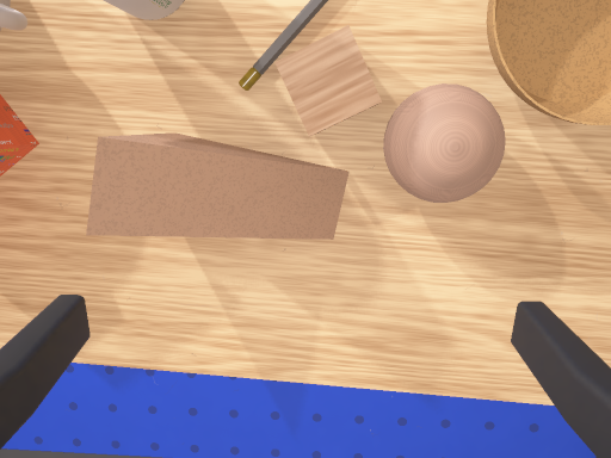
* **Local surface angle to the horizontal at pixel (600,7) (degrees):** 0
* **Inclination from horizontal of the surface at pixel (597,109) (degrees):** 67
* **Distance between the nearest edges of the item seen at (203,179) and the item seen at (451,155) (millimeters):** 32
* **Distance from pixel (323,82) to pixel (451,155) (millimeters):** 79
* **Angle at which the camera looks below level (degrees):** 77
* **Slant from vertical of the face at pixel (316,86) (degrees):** 90
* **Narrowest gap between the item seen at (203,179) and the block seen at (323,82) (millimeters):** 18
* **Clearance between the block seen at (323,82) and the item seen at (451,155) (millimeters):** 9
